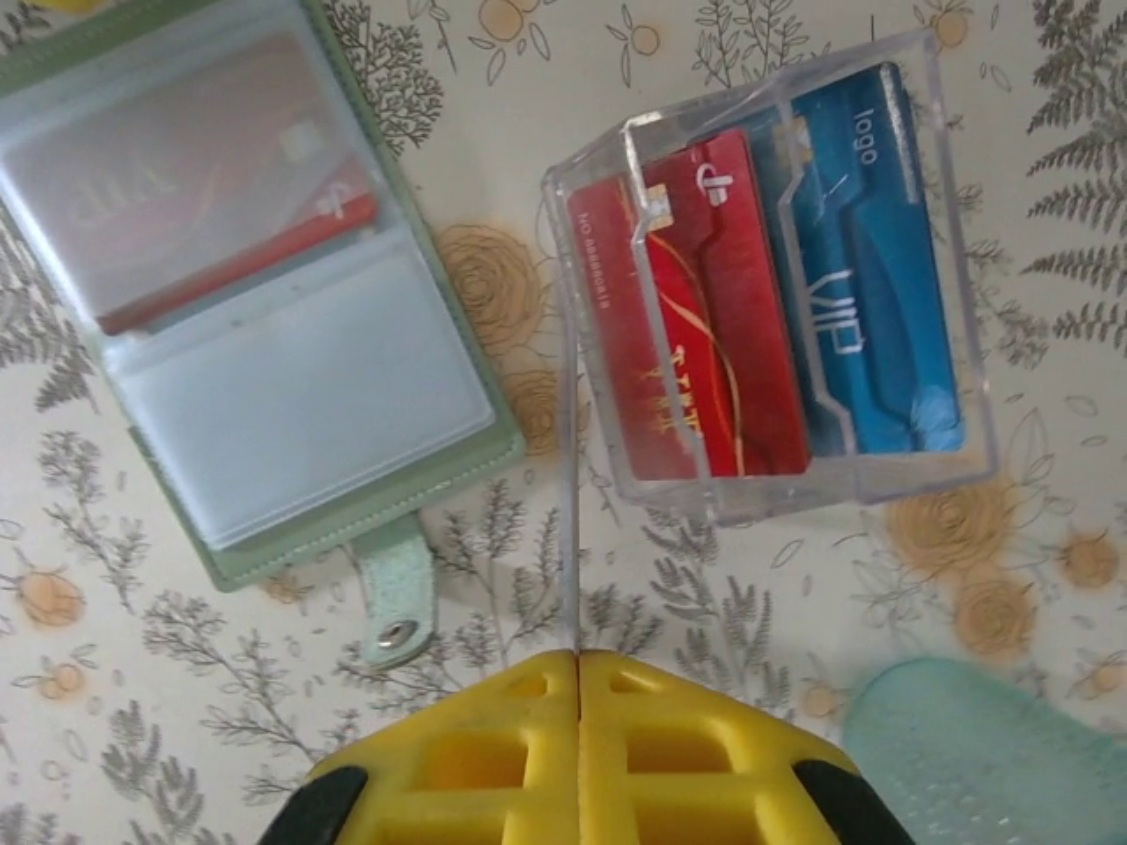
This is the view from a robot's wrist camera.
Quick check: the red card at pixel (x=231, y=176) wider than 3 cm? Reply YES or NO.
YES

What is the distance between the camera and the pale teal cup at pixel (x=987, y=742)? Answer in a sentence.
I'd say 18 cm.

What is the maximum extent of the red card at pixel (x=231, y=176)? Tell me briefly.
Looks like 9 cm.

